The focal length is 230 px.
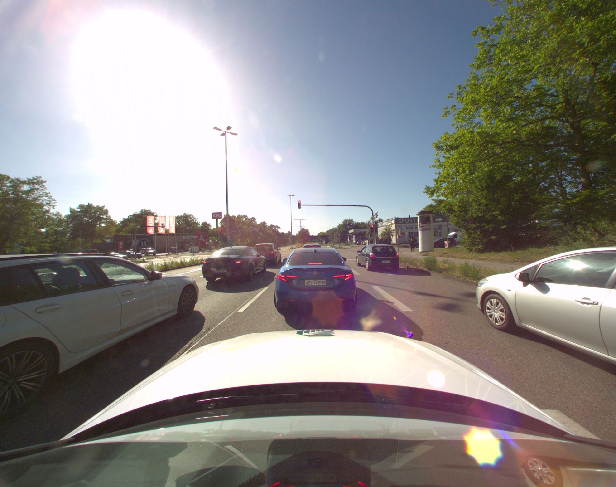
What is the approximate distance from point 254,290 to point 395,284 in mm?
4923

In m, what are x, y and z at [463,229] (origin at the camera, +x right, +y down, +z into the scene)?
(10.84, -0.89, 16.56)

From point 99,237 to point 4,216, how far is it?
242 ft

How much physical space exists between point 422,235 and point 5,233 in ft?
119

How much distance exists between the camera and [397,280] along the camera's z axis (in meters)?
9.33

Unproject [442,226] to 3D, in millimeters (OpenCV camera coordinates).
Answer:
(31019, -3616, 54910)

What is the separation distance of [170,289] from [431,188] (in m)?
26.5

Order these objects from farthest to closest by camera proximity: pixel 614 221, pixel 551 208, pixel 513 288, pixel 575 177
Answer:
pixel 575 177, pixel 551 208, pixel 614 221, pixel 513 288

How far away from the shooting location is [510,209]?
42.9 ft

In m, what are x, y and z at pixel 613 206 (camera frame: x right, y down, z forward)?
(11.52, -1.33, 8.81)

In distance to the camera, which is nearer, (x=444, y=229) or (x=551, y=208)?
(x=551, y=208)

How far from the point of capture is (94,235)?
73968mm

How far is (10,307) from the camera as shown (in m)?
2.15

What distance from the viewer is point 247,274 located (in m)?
9.15

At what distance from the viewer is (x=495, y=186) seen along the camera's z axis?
13.8m

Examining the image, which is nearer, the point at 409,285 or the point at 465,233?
the point at 409,285

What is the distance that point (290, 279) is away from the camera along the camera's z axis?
4621 mm

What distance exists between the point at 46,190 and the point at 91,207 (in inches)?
2774

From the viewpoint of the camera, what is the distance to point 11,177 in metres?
20.3

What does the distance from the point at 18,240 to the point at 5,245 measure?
1.03 meters

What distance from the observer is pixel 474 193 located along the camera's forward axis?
16.6 metres

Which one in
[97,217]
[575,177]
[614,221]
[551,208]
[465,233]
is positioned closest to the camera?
[614,221]
